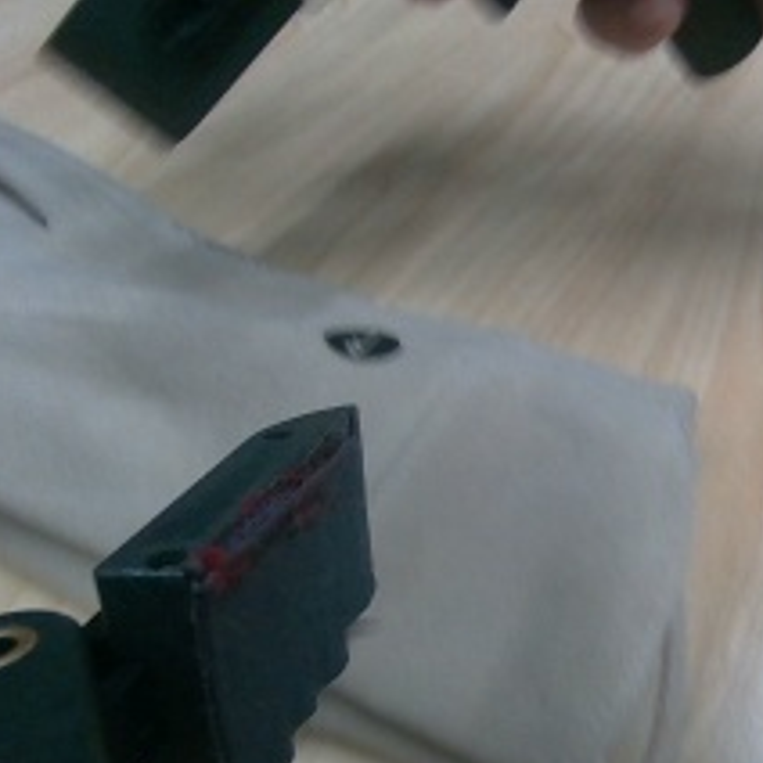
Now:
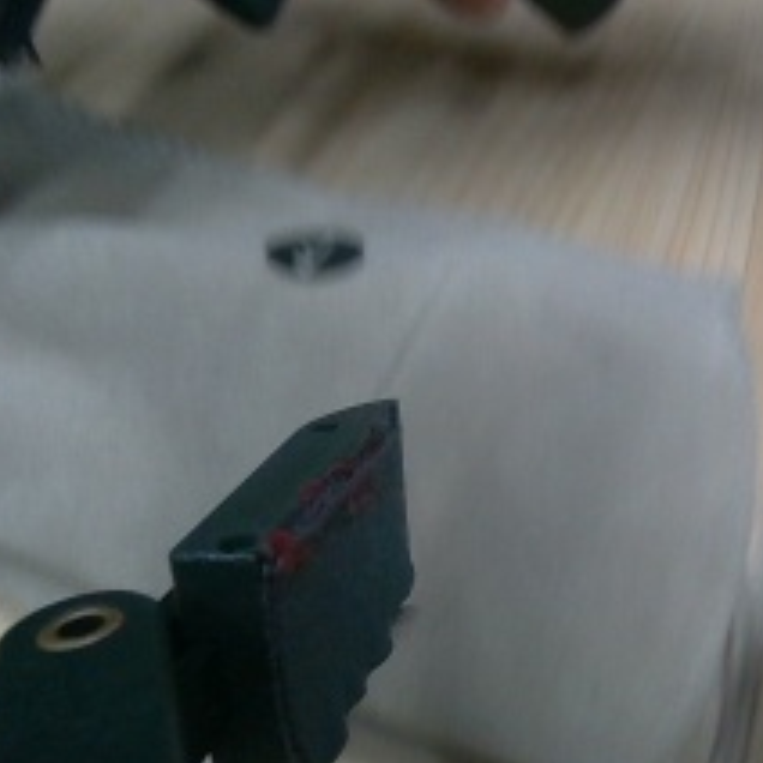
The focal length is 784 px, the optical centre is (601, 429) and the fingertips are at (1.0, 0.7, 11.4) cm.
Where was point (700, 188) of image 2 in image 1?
[677, 319]
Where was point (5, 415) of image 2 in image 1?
[109, 441]
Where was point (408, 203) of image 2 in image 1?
[438, 314]
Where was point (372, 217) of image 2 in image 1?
[409, 322]
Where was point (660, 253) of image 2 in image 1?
[638, 369]
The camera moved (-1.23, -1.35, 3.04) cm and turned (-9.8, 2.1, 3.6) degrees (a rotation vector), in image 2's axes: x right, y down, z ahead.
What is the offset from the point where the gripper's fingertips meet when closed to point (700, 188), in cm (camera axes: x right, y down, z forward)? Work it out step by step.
Match in image 1: (677, 319)
Lens distortion: small
Without the rotation = (677, 319) rotated by (9.8, -2.1, -3.6) degrees = (639, 174)
Shift in x = 639 - 700 = -61 px
Pixels from centre = 639 - 601 = 38 px
Depth = (focal length · move right - pixels from centre · move ahead) / shift = (784 · (-1.23) - 38 · 3.04) / (-61) = (-964.32 - 115.52) / (-61) = -1079.84 / (-61) = 17.7 cm
Right of the camera = (x - centre x) · depth / focal length = (700 - 601) · 17.7 / 784 = 2.2 cm
Down from the camera = (y - centre y) · depth / focal length = (188 - 429) · 17.7 / 784 = -5.4 cm
From the fingertips = (right, down, depth) - fingertips = (2.2, -5.4, 17.7) - (1.0, 0.7, 11.4) = (1.2, -6.1, 6.3) cm
Between the fingers? no
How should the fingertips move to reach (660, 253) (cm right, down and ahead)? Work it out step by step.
Match in image 1: (638, 369)
Lens distortion: small
Without the rotation = (638, 369) rotated by (9.8, -2.1, -3.6) degrees = (602, 230)
Shift in x = 602 - 660 = -58 px
Pixels from centre = 602 - 601 = 1 px
Depth = (focal length · move right - pixels from centre · move ahead) / shift = (784 · (-1.23) - 1 · 3.04) / (-58) = (-964.32 - 3.04) / (-58) = -967.36 / (-58) = 16.7 cm
Right of the camera = (x - centre x) · depth / focal length = (660 - 601) · 16.7 / 784 = 1.3 cm
Down from the camera = (y - centre y) · depth / focal length = (253 - 429) · 16.7 / 784 = -3.7 cm
From the fingertips = (right, down, depth) - fingertips = (1.3, -3.7, 16.7) - (1.0, 0.7, 11.4) = (0.3, -4.4, 5.3) cm
Between the fingers? no
